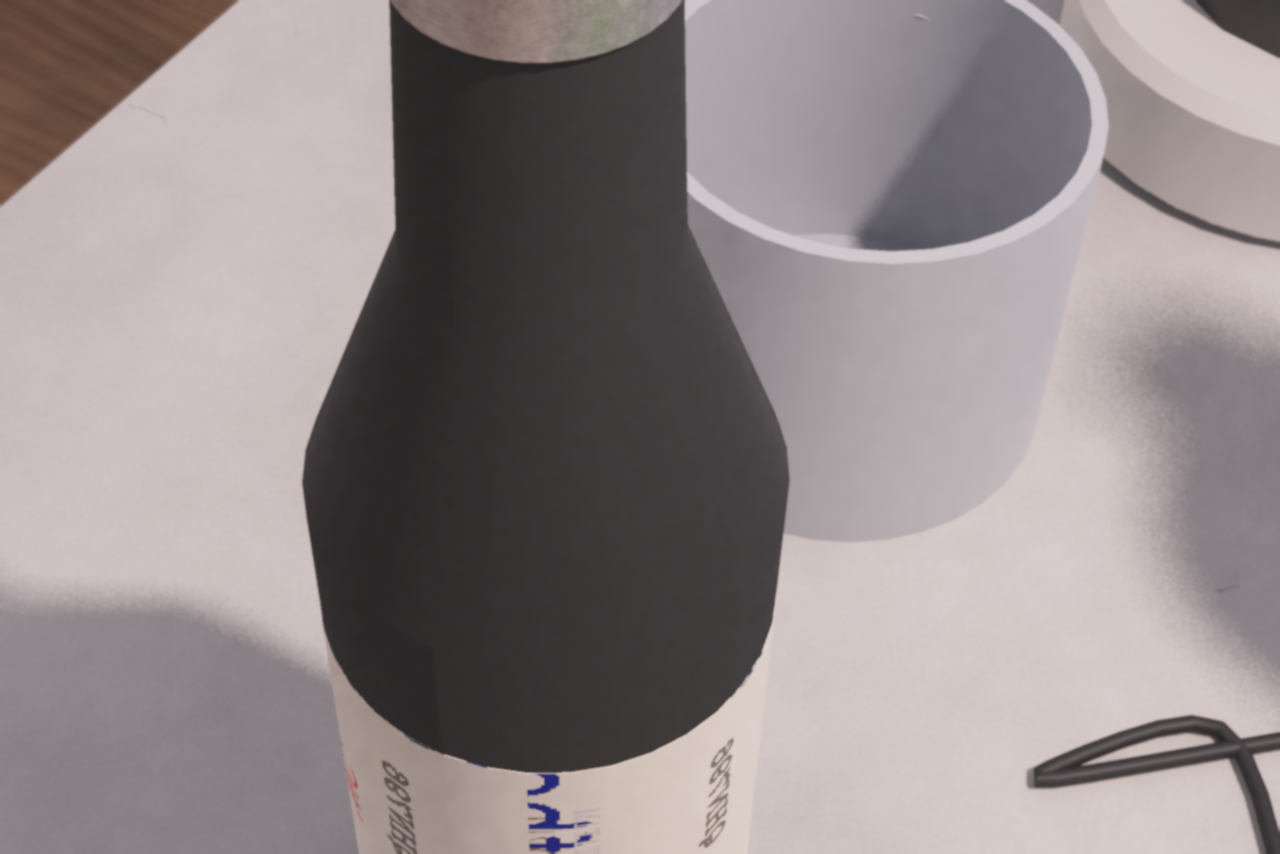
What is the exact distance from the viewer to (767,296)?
38.4cm

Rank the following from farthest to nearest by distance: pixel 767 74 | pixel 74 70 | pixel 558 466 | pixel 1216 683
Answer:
1. pixel 74 70
2. pixel 767 74
3. pixel 1216 683
4. pixel 558 466

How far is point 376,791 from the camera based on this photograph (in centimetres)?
28.4

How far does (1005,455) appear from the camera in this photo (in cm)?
43.1

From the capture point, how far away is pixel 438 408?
23.0 cm

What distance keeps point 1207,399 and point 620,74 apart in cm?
28.7

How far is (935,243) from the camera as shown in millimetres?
474

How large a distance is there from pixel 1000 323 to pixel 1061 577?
0.06 metres

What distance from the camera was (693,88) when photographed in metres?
0.43

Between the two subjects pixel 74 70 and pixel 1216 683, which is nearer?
pixel 1216 683

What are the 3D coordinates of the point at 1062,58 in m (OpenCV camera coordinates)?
(0.081, -0.071, 0.411)

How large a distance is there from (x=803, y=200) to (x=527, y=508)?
25.3cm

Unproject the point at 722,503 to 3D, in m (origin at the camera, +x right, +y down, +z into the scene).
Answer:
(0.009, 0.009, 0.244)

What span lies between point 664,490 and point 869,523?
0.20m

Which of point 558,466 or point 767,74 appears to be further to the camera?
point 767,74

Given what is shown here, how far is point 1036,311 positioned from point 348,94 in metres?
0.20

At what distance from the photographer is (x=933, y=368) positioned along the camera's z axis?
39.3 centimetres

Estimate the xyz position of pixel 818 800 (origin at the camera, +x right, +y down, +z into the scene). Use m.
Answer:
(0.033, 0.069, 0.391)

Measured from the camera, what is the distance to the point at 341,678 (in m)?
0.27

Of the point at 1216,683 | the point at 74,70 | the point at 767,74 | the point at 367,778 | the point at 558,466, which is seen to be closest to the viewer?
the point at 558,466

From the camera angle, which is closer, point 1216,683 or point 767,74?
point 1216,683

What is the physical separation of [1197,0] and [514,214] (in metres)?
0.32

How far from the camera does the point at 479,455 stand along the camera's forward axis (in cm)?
23.1
